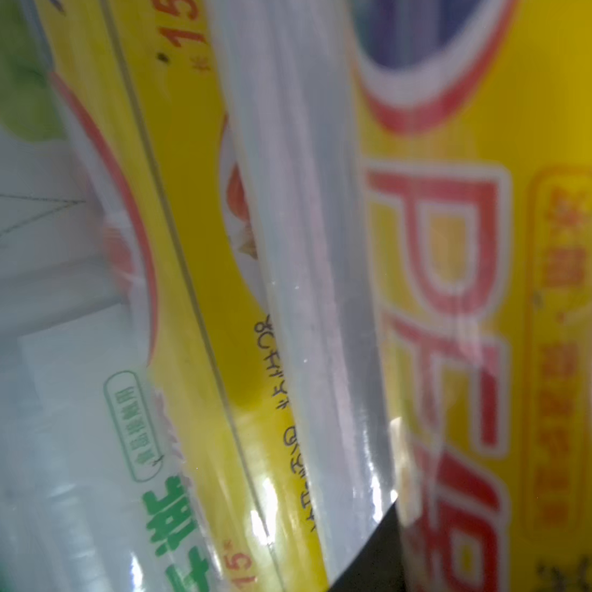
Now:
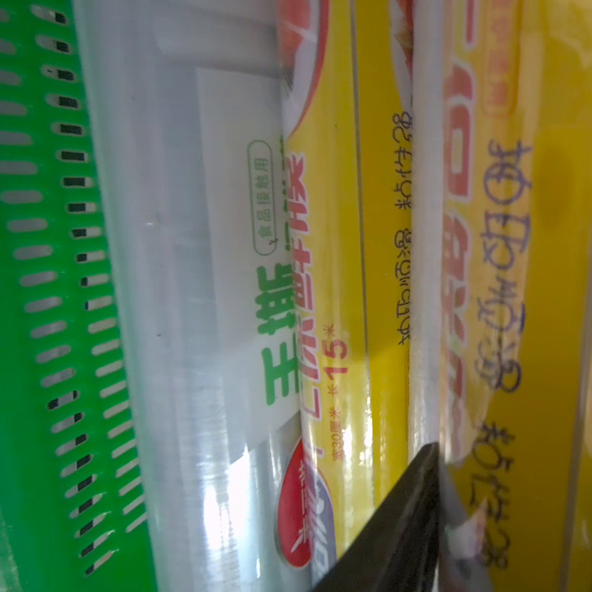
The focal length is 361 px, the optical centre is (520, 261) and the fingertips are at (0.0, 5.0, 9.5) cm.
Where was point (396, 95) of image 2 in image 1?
[254, 305]
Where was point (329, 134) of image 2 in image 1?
[182, 369]
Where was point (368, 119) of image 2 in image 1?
[220, 341]
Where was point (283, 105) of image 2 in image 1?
[134, 338]
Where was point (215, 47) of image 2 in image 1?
[43, 308]
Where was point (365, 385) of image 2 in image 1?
[276, 587]
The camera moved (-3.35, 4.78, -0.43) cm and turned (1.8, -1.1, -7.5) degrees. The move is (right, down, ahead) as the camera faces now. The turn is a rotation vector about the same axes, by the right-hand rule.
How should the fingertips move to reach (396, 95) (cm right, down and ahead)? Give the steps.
In image 1: (254, 305)
Lens distortion: small
Without the rotation = (254, 305) rotated by (-1.8, 1.1, 7.5) degrees = (260, 281)
Shift in y = 281 - 95 = 186 px
Pixels from centre = 281 - 261 = 20 px
Depth = (focal length × move down - pixels from centre × move ahead) / shift = (361 × 4.78 - 20 × (-0.43)) / 186 = (1725.58 - (-8.6)) / 186 = 1734.18 / 186 = 9.3 cm
Right of the camera ≈ -3.2 cm
Down from the camera ≈ -4.0 cm
Offset = (right, down, depth) - fingertips = (-3.2, -4.0, 9.3) - (0.0, 5.0, 9.5) = (-3.2, -9.0, -0.2) cm
Between the fingers? no
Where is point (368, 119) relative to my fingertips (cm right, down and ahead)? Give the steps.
In image 1: (220, 341)
Lens distortion: small
Without the rotation = (220, 341) rotated by (-1.8, 1.1, 7.5) degrees = (221, 312)
Shift in y = 312 - 119 = 193 px
Pixels from centre = 312 - 261 = 51 px
Depth = (focal length × move down - pixels from centre × move ahead) / shift = (361 × 4.78 - 51 × (-0.43)) / 193 = (1725.58 - (-21.93)) / 193 = 1747.51 / 193 = 9.1 cm
Right of the camera ≈ -3.8 cm
Down from the camera ≈ -3.3 cm
Offset = (right, down, depth) - fingertips = (-3.8, -3.3, 9.1) - (0.0, 5.0, 9.5) = (-3.8, -8.3, -0.4) cm
Between the fingers? no
